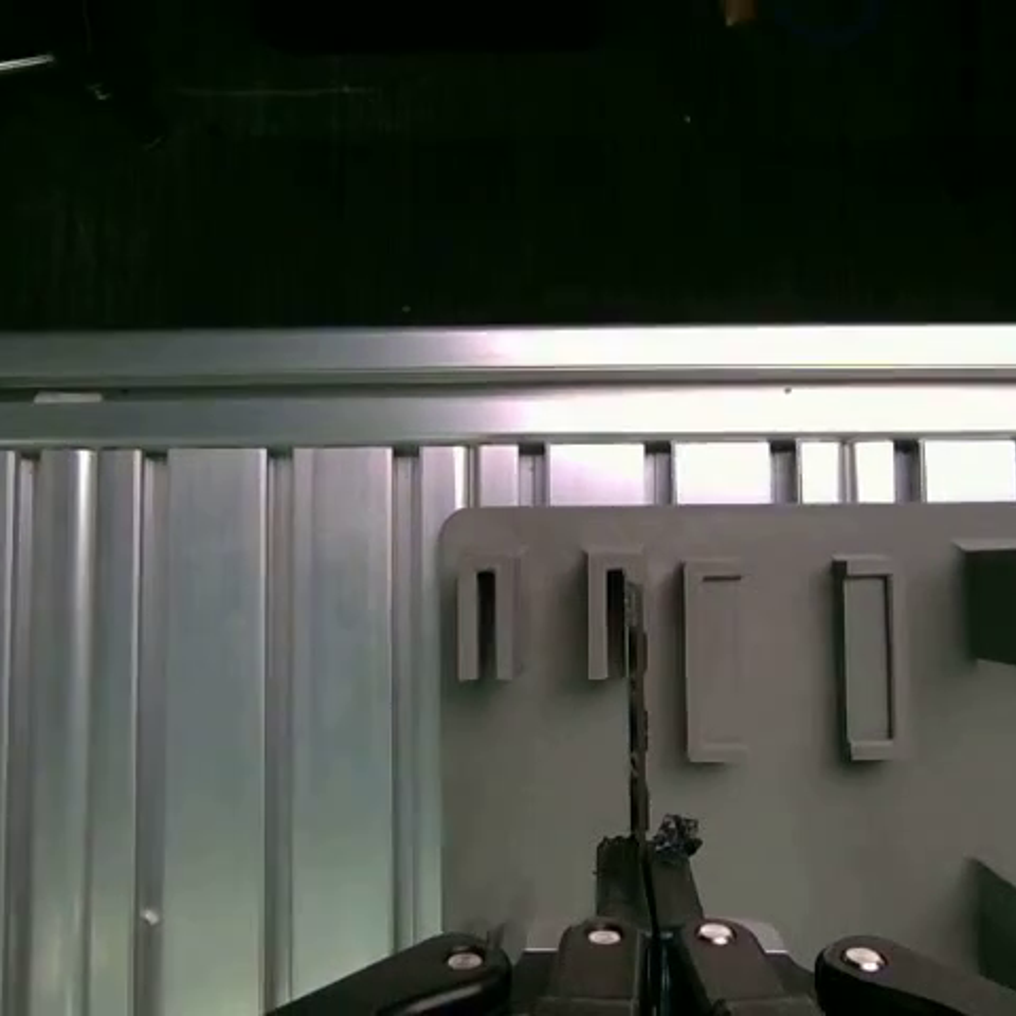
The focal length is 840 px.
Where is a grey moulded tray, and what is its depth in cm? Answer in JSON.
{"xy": [881, 678], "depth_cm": 24.4}
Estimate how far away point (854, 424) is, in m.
0.26
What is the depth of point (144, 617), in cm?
25.8
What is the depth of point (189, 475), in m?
0.26
